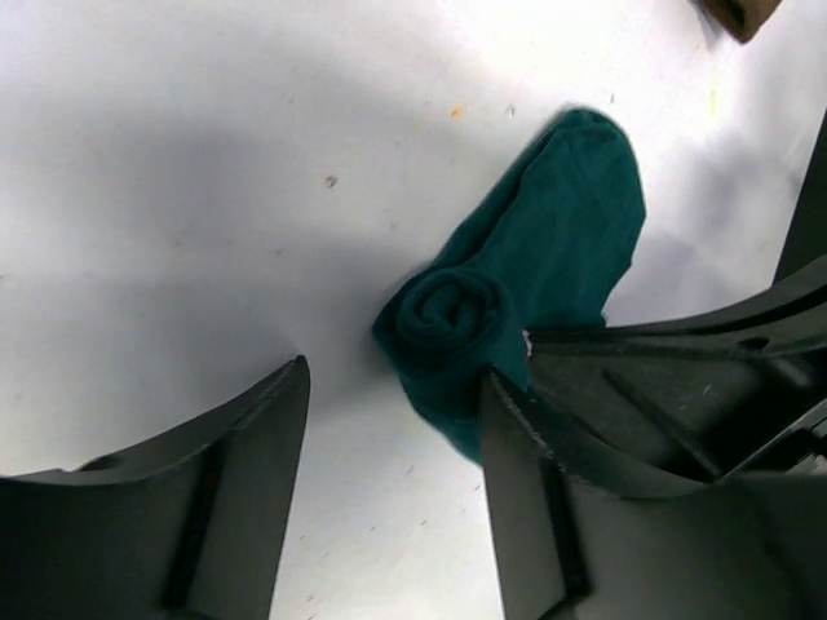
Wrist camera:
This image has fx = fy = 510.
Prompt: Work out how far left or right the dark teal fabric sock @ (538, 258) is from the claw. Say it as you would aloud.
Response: two inches right

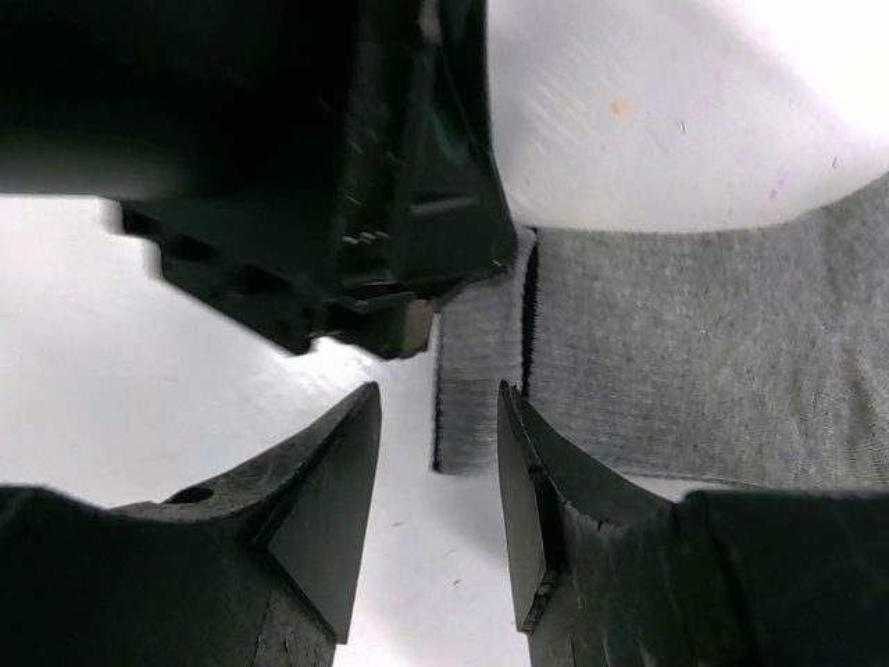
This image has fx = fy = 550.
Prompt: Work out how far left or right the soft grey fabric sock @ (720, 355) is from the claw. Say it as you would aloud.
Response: four inches right

